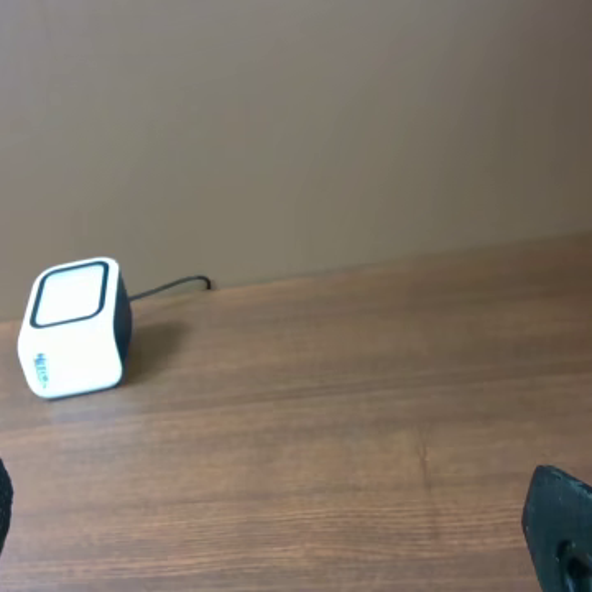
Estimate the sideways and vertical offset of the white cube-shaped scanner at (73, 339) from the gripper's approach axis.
17.4 cm to the left, 16.0 cm down
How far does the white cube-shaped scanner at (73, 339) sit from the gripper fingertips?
41.1 cm
